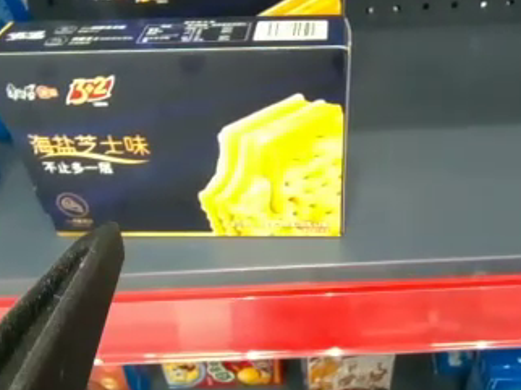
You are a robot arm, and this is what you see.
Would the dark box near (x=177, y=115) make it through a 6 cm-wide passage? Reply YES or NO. NO
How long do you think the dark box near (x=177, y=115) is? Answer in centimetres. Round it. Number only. 15
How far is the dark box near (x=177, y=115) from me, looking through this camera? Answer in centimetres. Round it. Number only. 24
